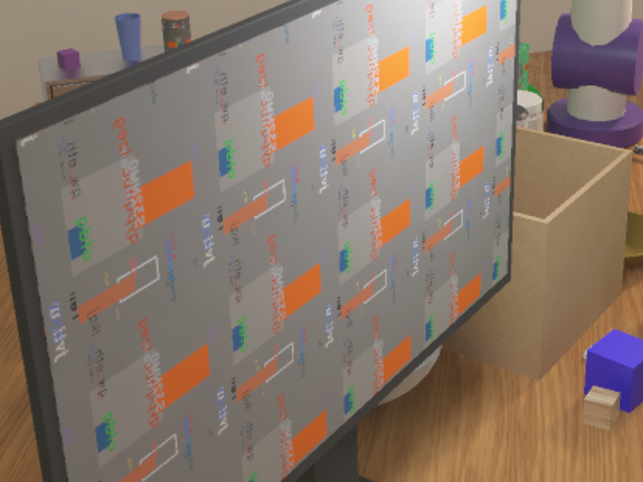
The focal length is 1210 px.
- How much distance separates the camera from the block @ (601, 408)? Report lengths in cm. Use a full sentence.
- From the look of it, the block @ (601, 408) is 109 cm from the camera.
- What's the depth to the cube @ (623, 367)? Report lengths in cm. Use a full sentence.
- The cube @ (623, 367) lies at roughly 110 cm from the camera.
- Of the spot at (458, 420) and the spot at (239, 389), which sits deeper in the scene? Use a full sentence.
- Of the two, the spot at (458, 420) and the spot at (239, 389), the farther is the spot at (458, 420).
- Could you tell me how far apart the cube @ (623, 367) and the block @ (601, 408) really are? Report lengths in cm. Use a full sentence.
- Measured point to point, the cube @ (623, 367) and the block @ (601, 408) are 4 cm apart.
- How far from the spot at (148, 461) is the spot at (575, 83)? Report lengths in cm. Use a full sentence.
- As the crow flies, the spot at (575, 83) to the spot at (148, 461) is 114 cm.
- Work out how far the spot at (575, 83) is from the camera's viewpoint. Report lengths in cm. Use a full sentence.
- The image puts the spot at (575, 83) at a depth of 166 cm.
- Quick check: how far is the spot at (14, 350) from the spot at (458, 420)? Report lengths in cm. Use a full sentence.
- The estimated distance from the spot at (458, 420) to the spot at (14, 350) is 47 cm.
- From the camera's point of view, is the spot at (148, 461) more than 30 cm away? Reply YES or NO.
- YES
